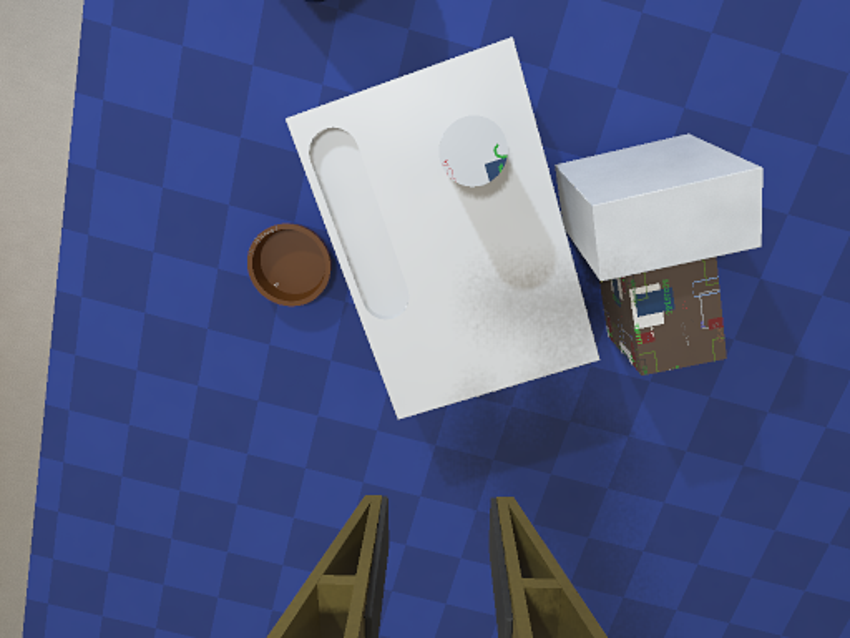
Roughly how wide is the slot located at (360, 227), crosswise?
31 mm

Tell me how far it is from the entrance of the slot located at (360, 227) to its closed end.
9 mm

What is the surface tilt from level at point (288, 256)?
0°

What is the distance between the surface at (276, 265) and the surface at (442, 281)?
133 mm

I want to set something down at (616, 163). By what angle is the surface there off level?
79°

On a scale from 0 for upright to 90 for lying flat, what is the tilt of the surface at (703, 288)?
90°

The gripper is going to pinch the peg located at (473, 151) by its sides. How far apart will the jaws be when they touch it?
37 mm

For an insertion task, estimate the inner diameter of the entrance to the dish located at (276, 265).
53 mm

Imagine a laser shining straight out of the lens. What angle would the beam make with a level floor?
74°

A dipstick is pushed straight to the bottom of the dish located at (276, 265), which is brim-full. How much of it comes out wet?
14 mm

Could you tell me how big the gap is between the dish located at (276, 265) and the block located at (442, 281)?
13 mm

